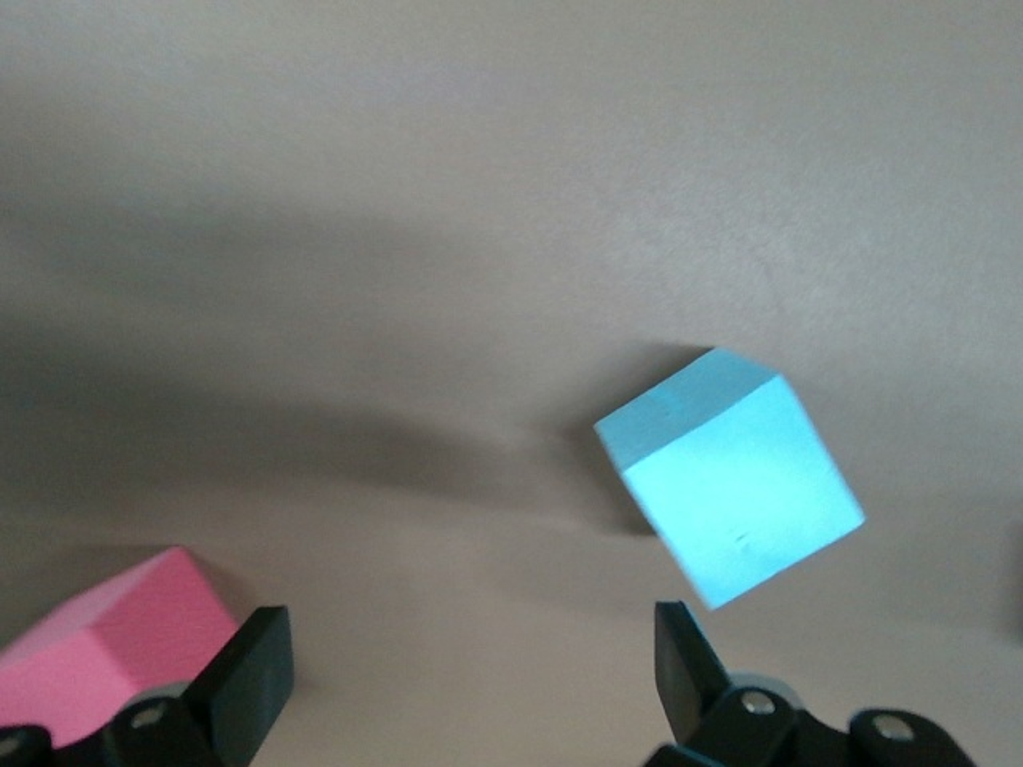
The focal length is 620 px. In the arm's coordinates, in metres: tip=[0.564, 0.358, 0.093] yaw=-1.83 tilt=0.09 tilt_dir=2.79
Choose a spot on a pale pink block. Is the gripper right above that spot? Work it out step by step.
Pale pink block: pixel (139, 631)
Where the gripper would land: (488, 480)
Gap right in the picture ≈ -0.127 m
Gap up in the picture ≈ -0.040 m
Picture right, in the arm's axes = (cos(yaw), sin(yaw)) = (cos(-1.83), sin(-1.83)) = (-0.256, -0.967)
Picture up, in the arm's axes = (-sin(yaw), cos(yaw)) = (0.967, -0.256)
Move = gap right × picture right + gap up × picture up = -0.127 × (-0.256, -0.967) + (-0.040) × (0.967, -0.256) = (-0.006, 0.133) m
Goal = tip + move = (0.564, 0.358) + (-0.006, 0.133) = (0.558, 0.491) m
Distance to move = √((-0.006)² + 0.133²) = 0.133 m
Lined up (within 0.02 m)? 0.133 ≥ 0.02, so no
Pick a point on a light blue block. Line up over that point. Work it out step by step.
Light blue block: pixel (720, 454)
Where the gripper would land: (488, 480)
Gap right in the picture ≈ 0.077 m
Gap up in the picture ≈ 0.029 m
Picture right, in the arm's axes = (cos(yaw), sin(yaw)) = (cos(-1.83), sin(-1.83)) = (-0.256, -0.967)
Picture up, in the arm's axes = (-sin(yaw), cos(yaw)) = (0.967, -0.256)
Move = gap right × picture right + gap up × picture up = 0.077 × (-0.256, -0.967) + 0.029 × (0.967, -0.256) = (0.008, -0.082) m
Goal = tip + move = (0.564, 0.358) + (0.008, -0.082) = (0.572, 0.276) m
Distance to move = √(0.008² + (-0.082)²) = 0.082 m
Already lined up (within 0.02 m)? 0.082 ≥ 0.02, so no
